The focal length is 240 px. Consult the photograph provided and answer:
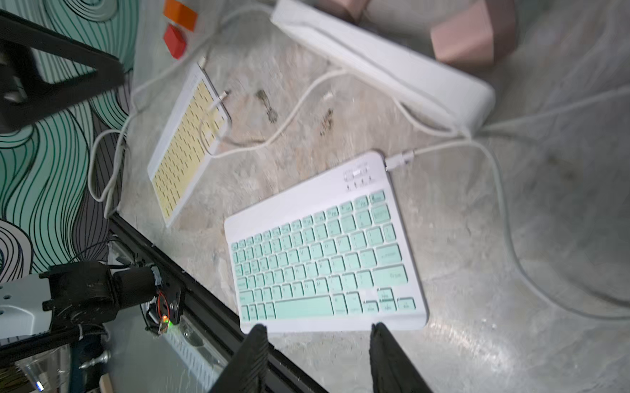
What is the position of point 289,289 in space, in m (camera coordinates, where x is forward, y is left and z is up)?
(0.280, 0.029, -0.102)

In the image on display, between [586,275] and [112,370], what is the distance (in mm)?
904

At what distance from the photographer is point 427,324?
203 mm

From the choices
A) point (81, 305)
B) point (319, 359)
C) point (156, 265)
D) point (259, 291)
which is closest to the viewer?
point (319, 359)

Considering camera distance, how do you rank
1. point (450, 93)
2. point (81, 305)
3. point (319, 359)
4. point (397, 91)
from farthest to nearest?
point (81, 305)
point (319, 359)
point (397, 91)
point (450, 93)

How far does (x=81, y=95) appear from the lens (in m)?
0.19

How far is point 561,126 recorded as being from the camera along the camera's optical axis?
0.522ft

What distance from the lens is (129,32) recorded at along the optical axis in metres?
0.61

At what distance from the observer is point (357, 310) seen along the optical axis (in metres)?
0.23

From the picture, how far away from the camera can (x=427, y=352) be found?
0.666 feet

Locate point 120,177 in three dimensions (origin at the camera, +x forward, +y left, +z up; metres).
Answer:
(0.606, 0.490, 0.045)

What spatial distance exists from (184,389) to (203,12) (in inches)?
23.21

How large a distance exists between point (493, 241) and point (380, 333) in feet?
0.47

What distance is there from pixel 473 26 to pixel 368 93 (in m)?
0.09

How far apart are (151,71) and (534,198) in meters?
0.64

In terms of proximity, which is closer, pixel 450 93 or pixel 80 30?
pixel 450 93

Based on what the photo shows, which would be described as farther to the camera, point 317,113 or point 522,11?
point 317,113

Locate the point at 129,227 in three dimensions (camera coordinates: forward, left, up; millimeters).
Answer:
(574, 442, -70)

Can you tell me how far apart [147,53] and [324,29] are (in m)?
0.49

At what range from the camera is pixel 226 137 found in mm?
352

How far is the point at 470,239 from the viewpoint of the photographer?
186mm

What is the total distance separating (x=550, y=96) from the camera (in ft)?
0.53
